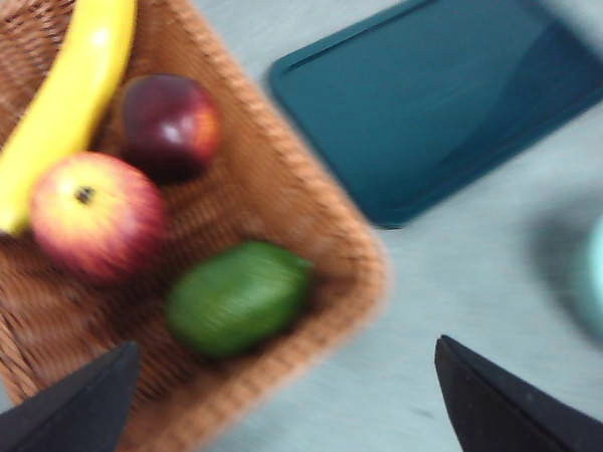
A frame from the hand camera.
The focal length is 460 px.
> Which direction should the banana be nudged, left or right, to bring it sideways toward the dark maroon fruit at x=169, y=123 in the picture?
right
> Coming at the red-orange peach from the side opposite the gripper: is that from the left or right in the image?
left
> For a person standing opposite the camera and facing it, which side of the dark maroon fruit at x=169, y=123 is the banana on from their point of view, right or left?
right
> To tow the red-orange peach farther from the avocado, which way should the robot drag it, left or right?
left
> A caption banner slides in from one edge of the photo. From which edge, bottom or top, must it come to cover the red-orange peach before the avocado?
top
